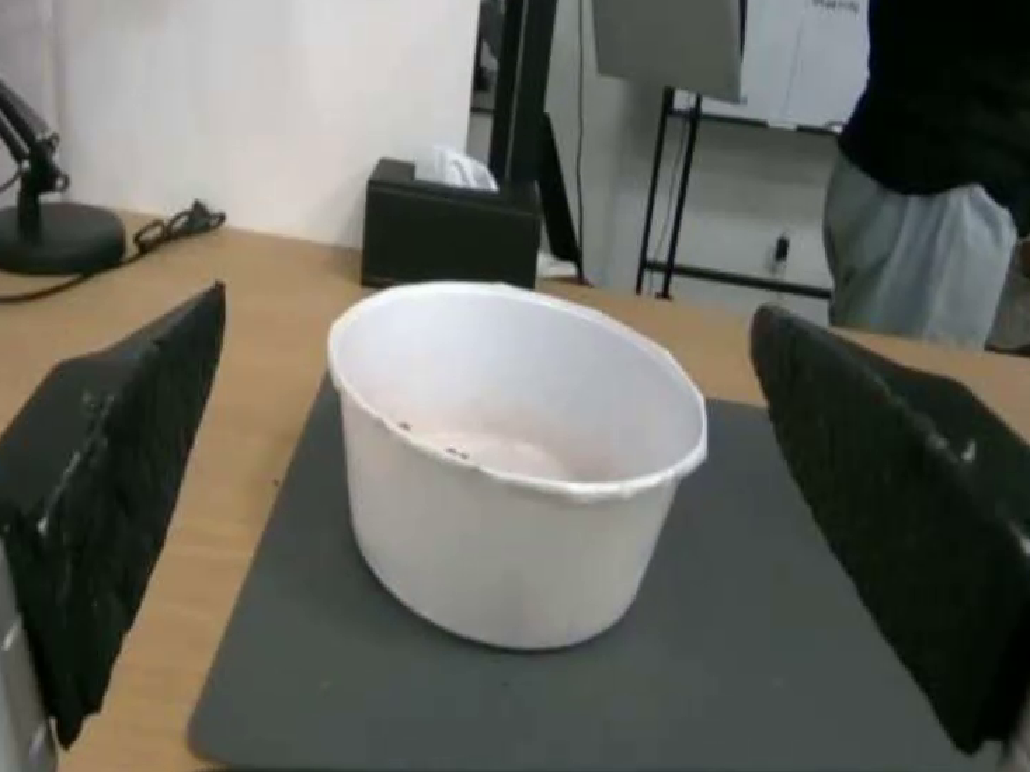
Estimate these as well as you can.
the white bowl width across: 18.2 cm
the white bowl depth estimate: 51.1 cm
